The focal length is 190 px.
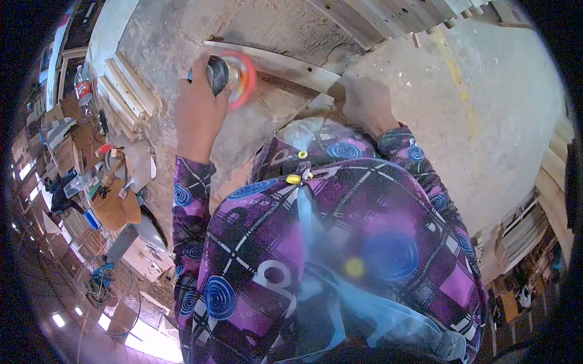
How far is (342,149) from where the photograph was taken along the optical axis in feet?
0.840

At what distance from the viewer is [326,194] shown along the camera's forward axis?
147 millimetres

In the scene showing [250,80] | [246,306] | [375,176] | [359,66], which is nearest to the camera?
[246,306]

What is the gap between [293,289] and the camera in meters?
0.123

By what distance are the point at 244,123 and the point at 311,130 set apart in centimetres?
16.3

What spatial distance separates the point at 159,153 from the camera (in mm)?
452

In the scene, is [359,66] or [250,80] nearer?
[250,80]

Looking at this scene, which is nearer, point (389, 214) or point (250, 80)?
point (389, 214)

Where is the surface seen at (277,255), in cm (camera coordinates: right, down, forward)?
(-1.4, 5.3, 13.5)

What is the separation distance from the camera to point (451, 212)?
0.226m

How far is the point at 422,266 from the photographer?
0.109m

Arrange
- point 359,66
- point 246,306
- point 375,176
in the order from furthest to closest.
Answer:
point 359,66 > point 375,176 > point 246,306

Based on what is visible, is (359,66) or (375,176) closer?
(375,176)

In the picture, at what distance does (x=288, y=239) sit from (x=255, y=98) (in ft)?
0.967

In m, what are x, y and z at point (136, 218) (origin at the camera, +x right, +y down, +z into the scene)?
(-0.628, 0.130, 0.528)

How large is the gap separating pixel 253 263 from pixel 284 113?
28.6 cm

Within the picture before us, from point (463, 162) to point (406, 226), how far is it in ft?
5.302

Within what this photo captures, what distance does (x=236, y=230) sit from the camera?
152 mm

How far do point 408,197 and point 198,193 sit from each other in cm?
25.7

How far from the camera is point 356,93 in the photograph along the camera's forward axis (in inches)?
9.97

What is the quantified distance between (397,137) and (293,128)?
6.51 inches

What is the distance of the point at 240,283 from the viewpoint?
13.0 centimetres

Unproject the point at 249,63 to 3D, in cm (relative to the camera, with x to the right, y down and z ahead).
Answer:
(-8.3, -21.8, 27.3)
